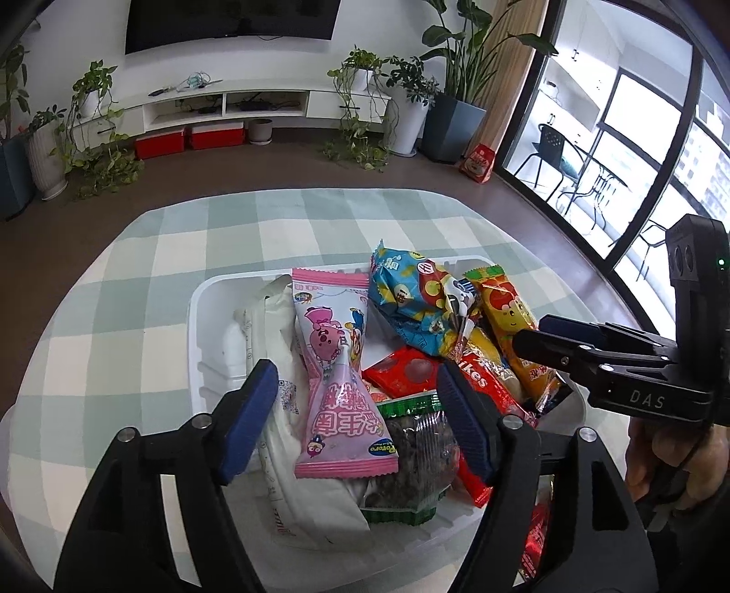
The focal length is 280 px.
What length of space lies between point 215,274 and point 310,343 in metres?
0.13

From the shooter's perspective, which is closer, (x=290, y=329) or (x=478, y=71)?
(x=290, y=329)

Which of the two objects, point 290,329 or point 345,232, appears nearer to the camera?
point 290,329

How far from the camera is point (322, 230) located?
276 mm

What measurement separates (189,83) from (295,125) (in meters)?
0.84

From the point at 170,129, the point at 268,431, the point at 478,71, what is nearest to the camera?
the point at 268,431

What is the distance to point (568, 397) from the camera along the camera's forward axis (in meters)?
0.17

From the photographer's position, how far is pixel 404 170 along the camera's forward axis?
1693mm

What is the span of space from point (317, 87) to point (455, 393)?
1.79 m

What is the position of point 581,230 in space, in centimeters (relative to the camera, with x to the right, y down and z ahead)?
(192.5, -52.6, 178.4)

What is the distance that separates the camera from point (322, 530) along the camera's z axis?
8.9cm

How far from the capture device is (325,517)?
0.09m

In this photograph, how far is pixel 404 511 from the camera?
0.11 metres

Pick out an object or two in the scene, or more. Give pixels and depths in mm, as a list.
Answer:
- tray (196, 319): 150 mm

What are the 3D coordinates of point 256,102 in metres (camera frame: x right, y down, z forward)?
(-0.628, -1.193, 1.404)

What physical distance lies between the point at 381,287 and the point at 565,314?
0.28 m

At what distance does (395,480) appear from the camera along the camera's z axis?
0.368 ft

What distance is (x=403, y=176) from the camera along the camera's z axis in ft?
5.28
